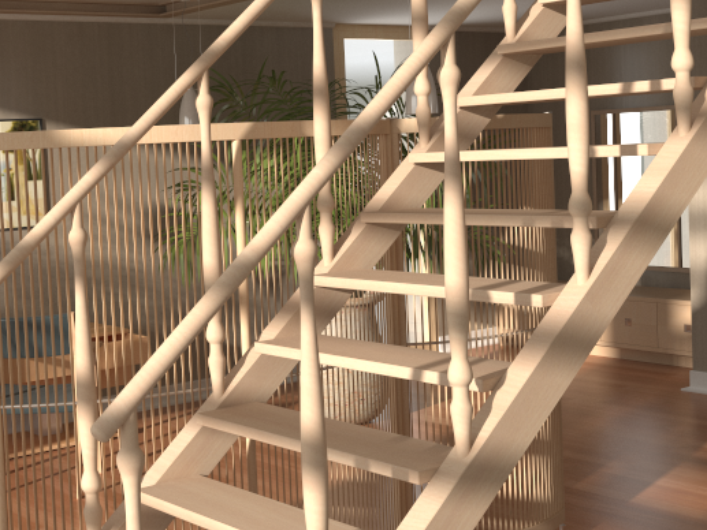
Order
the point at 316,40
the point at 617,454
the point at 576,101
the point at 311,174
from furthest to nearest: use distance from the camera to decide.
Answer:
the point at 617,454, the point at 316,40, the point at 576,101, the point at 311,174

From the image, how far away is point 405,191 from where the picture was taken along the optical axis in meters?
3.80

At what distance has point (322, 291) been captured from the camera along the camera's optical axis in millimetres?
3596

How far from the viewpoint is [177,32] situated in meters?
7.45

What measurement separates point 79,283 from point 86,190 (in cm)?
24

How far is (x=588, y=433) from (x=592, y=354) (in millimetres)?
2354

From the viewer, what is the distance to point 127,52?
722cm

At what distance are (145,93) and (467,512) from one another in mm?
5135

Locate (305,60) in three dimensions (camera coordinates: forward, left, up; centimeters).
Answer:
(814, 32, 138)

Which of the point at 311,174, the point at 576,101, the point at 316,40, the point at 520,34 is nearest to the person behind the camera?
the point at 311,174

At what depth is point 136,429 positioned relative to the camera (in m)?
2.13

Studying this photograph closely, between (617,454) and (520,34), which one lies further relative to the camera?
(617,454)

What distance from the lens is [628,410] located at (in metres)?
7.04

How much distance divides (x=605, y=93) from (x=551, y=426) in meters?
1.57

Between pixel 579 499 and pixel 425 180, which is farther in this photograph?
pixel 579 499

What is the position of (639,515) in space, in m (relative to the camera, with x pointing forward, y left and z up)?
(5.12, -1.15, -1.02)

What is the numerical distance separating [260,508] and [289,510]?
0.07 meters

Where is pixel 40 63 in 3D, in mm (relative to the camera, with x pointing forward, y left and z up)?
(6838, 1806, 1166)

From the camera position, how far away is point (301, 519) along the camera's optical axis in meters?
2.91

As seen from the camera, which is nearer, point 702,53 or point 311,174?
point 311,174

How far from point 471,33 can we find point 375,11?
1.67m

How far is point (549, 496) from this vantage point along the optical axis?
4606mm

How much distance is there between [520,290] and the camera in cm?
302
